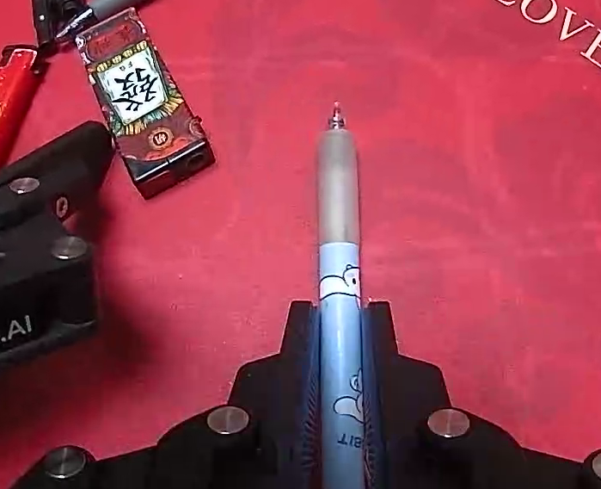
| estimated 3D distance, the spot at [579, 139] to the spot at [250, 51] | 11 cm. |
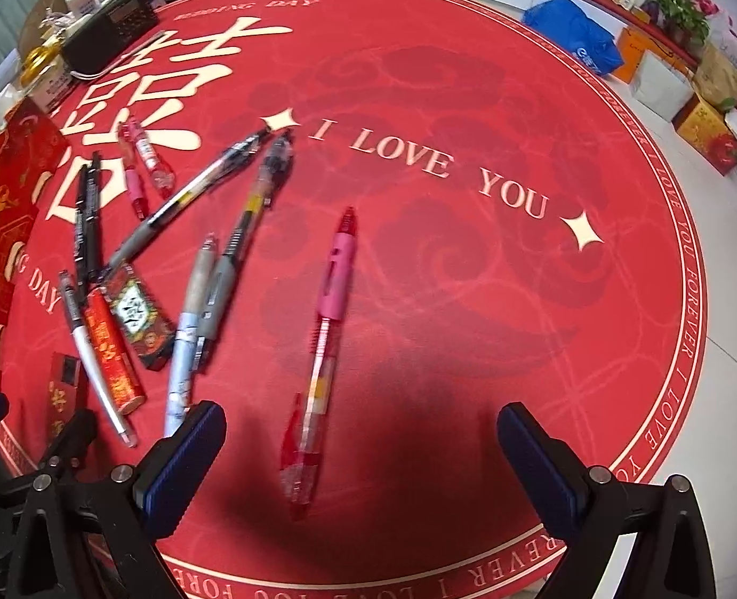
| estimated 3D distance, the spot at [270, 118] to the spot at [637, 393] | 27 cm. |
